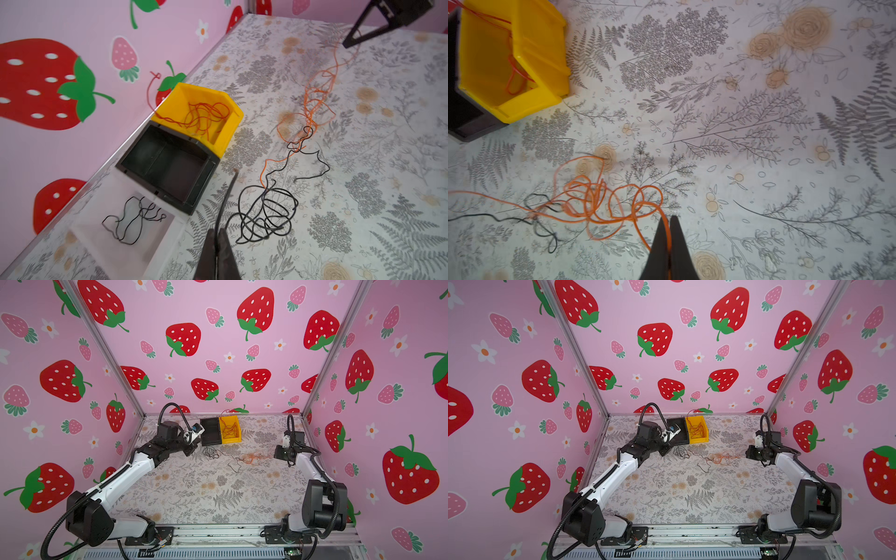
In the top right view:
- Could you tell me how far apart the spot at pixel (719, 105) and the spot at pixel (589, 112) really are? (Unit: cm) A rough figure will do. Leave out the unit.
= 19
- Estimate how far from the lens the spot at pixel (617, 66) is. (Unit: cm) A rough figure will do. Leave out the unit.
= 24
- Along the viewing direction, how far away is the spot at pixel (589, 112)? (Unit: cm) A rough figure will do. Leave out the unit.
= 24
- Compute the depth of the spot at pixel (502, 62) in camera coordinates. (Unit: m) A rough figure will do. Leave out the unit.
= 0.26
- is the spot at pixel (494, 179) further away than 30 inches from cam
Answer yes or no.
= No
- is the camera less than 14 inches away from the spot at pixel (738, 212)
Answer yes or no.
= Yes
